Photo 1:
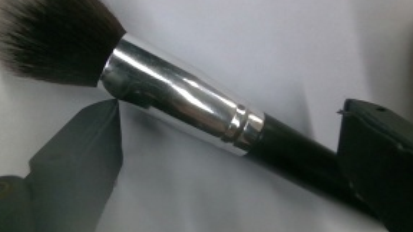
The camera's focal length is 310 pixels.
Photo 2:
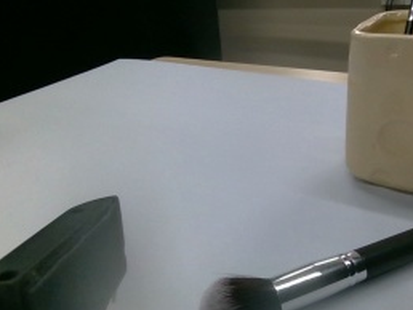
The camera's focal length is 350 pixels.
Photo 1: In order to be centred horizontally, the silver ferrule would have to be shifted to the right.
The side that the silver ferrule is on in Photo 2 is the right.
